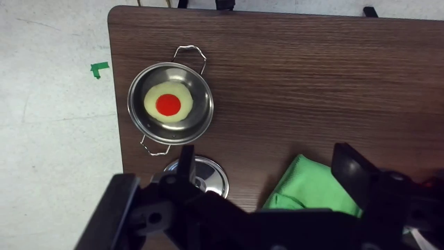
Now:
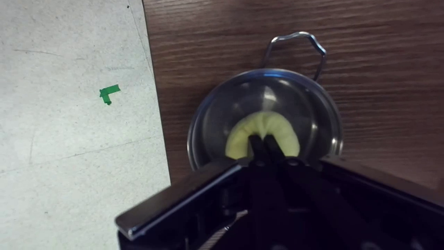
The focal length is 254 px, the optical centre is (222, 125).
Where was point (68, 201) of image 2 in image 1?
[54, 159]
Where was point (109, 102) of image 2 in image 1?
[98, 77]
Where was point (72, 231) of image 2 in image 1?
[55, 185]
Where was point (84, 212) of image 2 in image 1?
[67, 170]
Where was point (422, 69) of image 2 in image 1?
[262, 94]
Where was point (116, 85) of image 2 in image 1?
[106, 62]
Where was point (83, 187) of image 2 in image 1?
[69, 148]
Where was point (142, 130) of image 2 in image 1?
hidden
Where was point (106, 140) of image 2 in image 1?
[92, 109]
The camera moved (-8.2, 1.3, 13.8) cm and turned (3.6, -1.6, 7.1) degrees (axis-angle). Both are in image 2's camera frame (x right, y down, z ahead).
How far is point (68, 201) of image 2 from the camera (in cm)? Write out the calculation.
Same point in image 1: (54, 159)
Lens distortion: small
Corrected for the turn = (54, 159) rotated by (-3.6, 1.6, -7.1) degrees = (68, 195)
Parallax in y = 195 − 201 = -6 px, too small to triangulate
Estimated depth ≈ 102.4 cm
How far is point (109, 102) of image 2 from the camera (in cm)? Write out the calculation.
Same point in image 1: (98, 77)
Lens distortion: small
Corrected for the turn = (98, 77) rotated by (-3.6, 1.6, -7.1) degrees = (104, 109)
Parallax in y = 109 − 102 = 7 px, too small to triangulate
Estimated depth ≈ 89.5 cm
